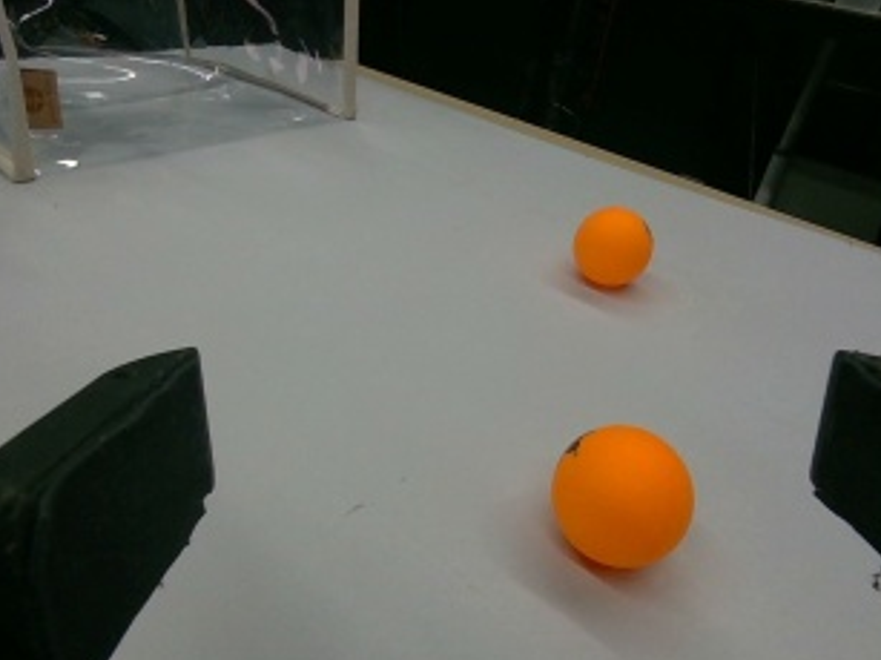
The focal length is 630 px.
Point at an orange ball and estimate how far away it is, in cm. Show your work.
Location: (621, 483)
Edge pixels: (552, 496), (693, 496)
Apparent size = 693 - 552 = 141 px
Actual size ~ 3.9 cm
Depth = focal length * actual size / apparent size = 630 * 3.9 / 141 = 17.4 cm
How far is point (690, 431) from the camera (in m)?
0.24
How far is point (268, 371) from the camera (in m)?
0.24
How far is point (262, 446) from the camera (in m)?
0.21
